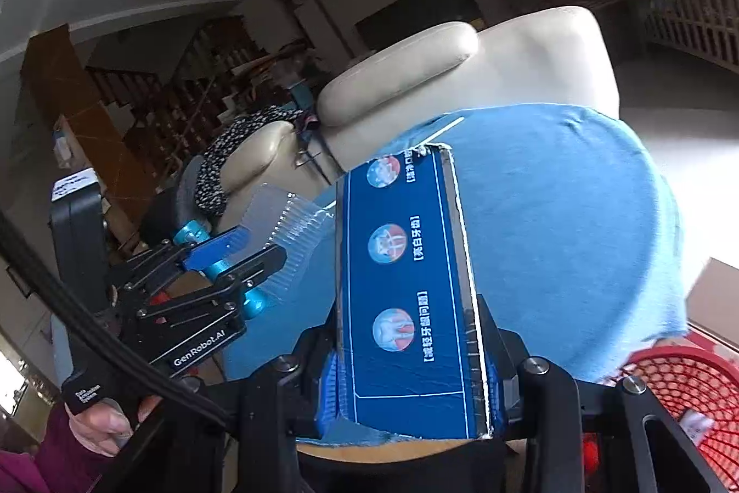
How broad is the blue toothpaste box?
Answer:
41 mm
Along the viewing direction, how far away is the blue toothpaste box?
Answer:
92 mm
